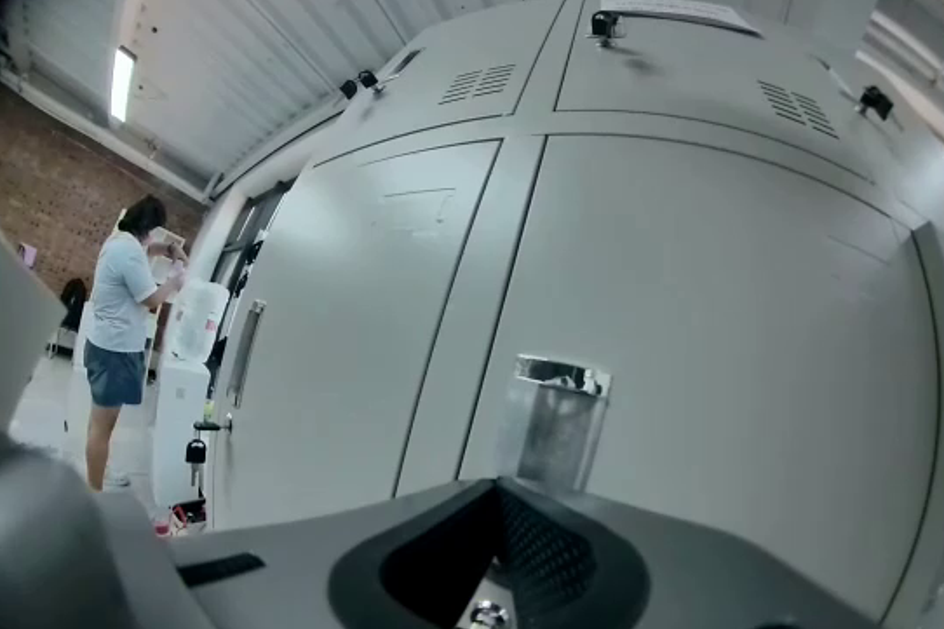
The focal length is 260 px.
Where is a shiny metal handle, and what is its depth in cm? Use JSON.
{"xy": [552, 420], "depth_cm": 10.6}
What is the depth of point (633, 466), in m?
0.092
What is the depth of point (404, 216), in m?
0.161
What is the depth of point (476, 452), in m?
0.113
